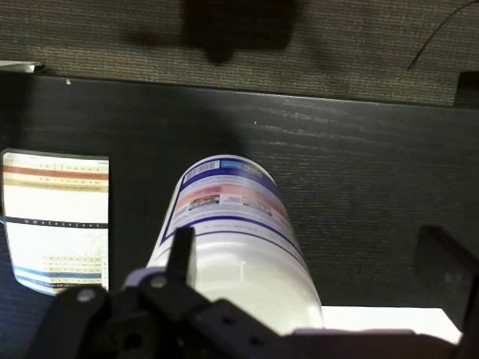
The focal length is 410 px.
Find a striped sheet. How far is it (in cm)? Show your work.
Pixel: (56, 240)
Endpoints: (5, 222), (108, 222)
Apparent span = 108 − 5 = 103 px
Real span ≈ 10.1 cm
Distance from the camera = focal length × real span ÷ apparent span = 410 × 10.1 ÷ 103 = 40.2 cm
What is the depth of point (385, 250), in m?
0.43
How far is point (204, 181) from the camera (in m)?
0.30
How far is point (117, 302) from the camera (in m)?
0.11
